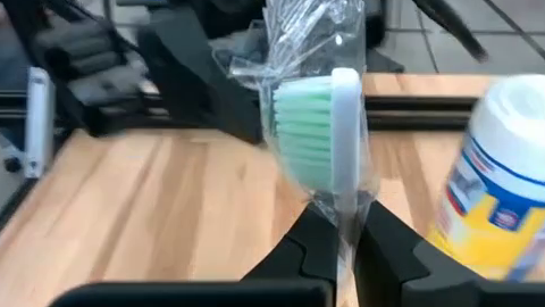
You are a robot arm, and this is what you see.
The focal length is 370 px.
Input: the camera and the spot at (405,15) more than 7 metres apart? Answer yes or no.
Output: no
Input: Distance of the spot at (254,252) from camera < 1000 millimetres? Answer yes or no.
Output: yes
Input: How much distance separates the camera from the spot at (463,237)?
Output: 33.0 centimetres
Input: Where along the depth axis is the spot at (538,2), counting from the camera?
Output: 318.2 centimetres
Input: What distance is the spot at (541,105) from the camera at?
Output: 26.7 centimetres
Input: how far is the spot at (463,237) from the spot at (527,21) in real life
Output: 346.9 centimetres
